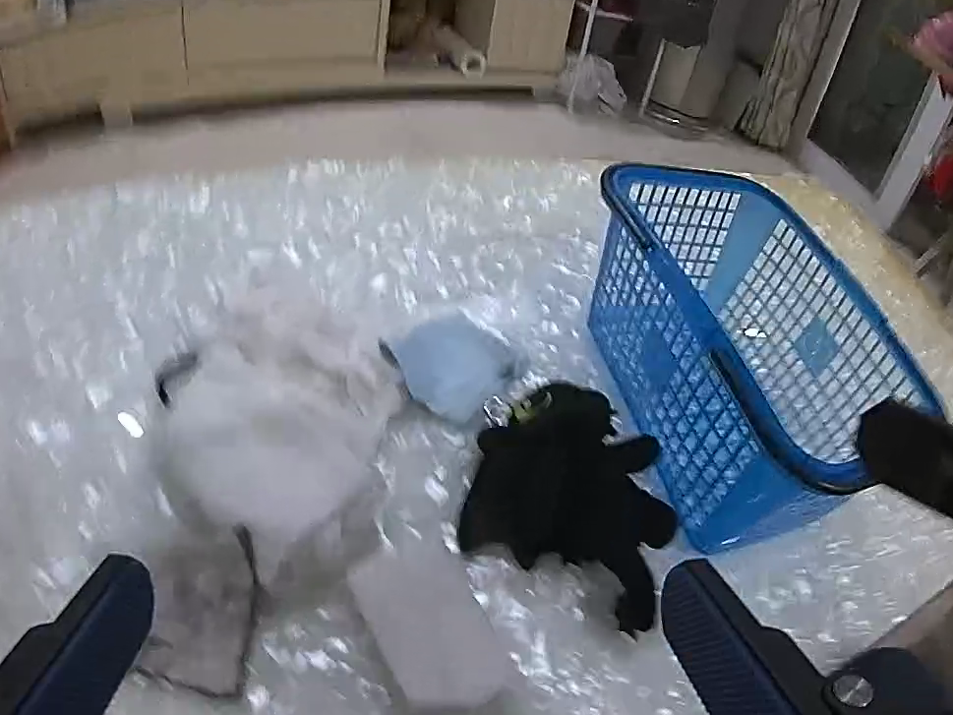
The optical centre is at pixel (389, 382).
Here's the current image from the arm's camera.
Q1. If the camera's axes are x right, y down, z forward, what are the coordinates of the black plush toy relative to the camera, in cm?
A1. (8.8, 5.9, 32.6)

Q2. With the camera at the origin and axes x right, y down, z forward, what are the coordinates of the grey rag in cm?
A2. (-10.6, 13.6, 29.0)

